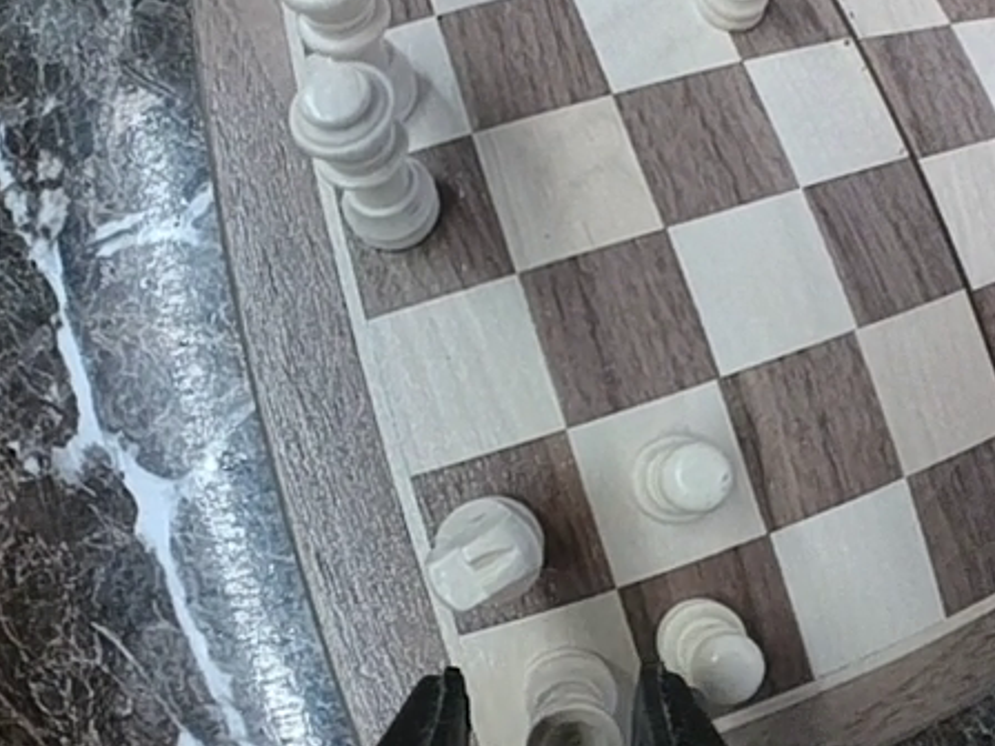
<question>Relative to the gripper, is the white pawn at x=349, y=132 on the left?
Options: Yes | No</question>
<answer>Yes</answer>
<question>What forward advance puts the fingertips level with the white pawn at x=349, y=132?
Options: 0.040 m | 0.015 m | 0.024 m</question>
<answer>0.040 m</answer>
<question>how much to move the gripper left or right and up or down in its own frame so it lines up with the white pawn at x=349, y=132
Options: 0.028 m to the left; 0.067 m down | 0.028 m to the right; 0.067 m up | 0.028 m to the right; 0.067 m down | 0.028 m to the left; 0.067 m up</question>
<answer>0.028 m to the left; 0.067 m up</answer>
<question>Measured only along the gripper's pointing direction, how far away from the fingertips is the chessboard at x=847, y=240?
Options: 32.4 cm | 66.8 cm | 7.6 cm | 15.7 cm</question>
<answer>7.6 cm</answer>
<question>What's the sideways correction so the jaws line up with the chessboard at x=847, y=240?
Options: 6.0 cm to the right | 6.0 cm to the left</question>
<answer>6.0 cm to the right</answer>
